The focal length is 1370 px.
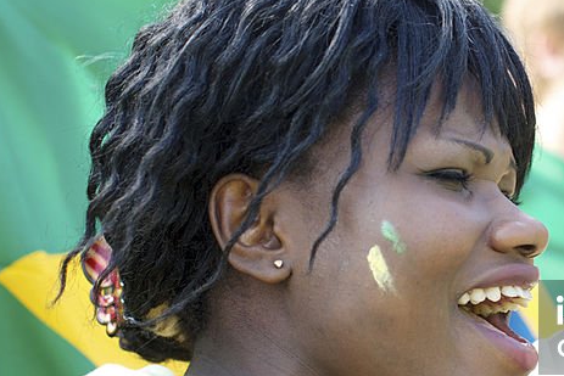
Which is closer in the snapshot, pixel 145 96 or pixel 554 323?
pixel 145 96

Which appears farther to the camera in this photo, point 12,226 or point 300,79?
point 12,226

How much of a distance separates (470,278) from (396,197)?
12 centimetres

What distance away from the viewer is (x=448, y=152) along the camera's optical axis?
1.56 metres

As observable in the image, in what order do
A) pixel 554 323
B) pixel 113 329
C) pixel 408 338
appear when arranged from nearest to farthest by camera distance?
pixel 408 338, pixel 113 329, pixel 554 323

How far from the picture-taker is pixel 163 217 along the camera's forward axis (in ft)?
5.28

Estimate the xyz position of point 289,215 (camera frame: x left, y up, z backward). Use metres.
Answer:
(-0.01, -0.03, -1.57)

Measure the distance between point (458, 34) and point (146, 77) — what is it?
0.38m

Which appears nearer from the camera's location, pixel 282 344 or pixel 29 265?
pixel 282 344

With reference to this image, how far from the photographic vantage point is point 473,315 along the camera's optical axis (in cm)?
155

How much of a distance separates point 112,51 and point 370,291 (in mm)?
1187

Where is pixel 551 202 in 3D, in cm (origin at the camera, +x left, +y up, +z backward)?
(-75, -4, -375)

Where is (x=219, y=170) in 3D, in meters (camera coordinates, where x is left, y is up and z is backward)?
(0.07, 0.02, -1.59)

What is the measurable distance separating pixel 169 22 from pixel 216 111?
18cm

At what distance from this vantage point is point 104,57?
7.56ft

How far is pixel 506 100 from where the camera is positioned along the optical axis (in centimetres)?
167

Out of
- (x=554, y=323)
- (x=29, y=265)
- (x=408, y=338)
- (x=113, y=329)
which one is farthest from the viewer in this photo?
(x=554, y=323)

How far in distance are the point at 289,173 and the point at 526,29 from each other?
285cm

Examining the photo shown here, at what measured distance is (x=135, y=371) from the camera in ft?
4.86

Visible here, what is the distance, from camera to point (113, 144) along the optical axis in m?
1.68

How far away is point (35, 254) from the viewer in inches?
88.8

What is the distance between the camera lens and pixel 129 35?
2.60 meters

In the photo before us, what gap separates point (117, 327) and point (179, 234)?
0.67 ft
